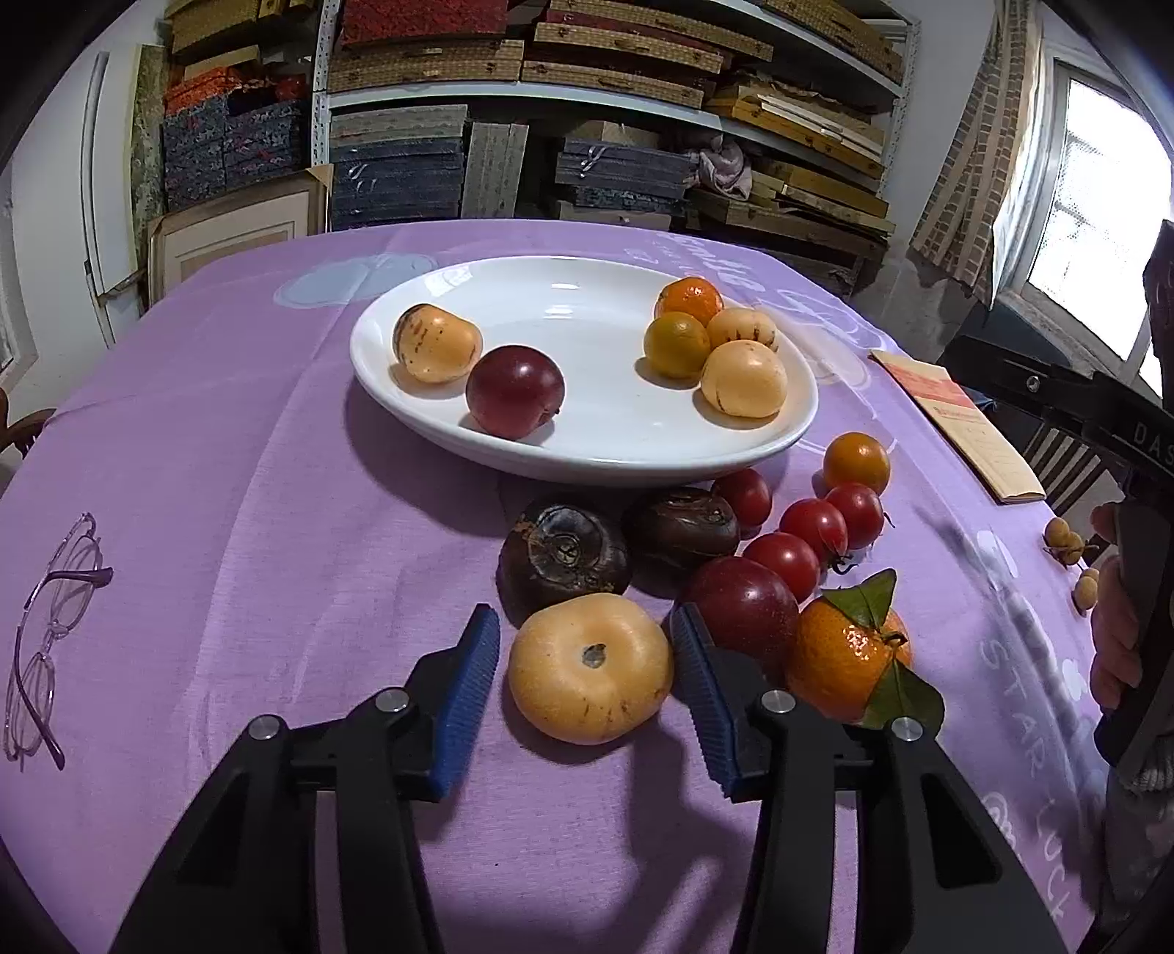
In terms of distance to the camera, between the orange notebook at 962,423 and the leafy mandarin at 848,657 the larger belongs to the orange notebook.
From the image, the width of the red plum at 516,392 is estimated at 4.1cm.
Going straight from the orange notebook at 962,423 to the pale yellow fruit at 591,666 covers 44.6cm.
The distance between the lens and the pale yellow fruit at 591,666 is 11.1cm.
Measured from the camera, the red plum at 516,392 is 17.5cm away.
